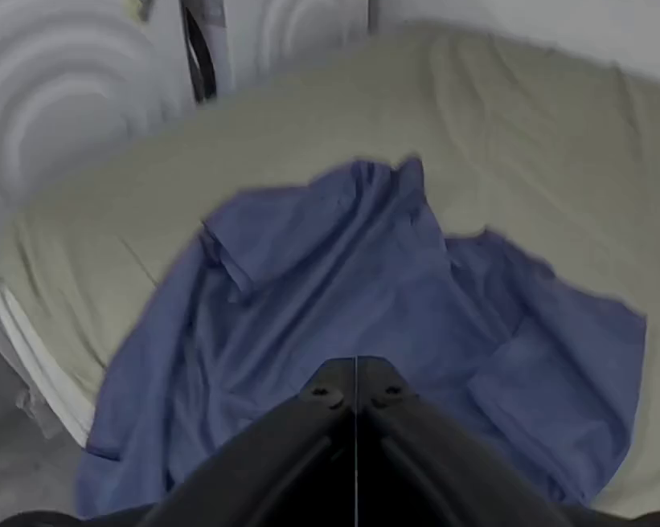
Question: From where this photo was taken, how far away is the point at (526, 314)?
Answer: 13.2in

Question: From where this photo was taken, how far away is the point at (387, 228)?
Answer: 15.5in

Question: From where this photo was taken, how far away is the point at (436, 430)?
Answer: 3.2in

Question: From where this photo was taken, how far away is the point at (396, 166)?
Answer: 18.2in

